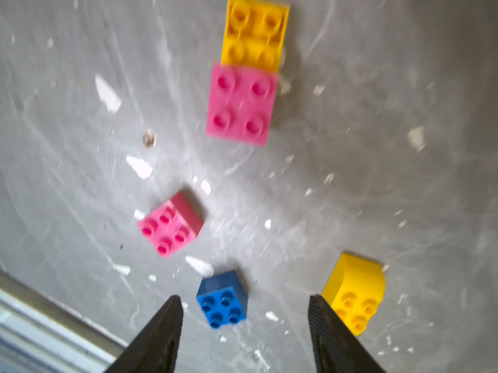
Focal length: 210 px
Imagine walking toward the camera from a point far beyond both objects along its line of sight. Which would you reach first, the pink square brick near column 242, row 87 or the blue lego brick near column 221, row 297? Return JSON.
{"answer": "the blue lego brick"}

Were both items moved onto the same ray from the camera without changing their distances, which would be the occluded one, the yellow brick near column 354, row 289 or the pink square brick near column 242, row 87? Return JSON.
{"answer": "the yellow brick"}

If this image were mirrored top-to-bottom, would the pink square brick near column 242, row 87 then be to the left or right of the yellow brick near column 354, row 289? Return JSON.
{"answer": "left"}

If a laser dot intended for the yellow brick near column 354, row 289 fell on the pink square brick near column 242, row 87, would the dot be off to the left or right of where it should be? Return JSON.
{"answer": "left"}

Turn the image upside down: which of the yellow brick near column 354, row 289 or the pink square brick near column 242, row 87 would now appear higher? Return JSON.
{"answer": "the yellow brick"}

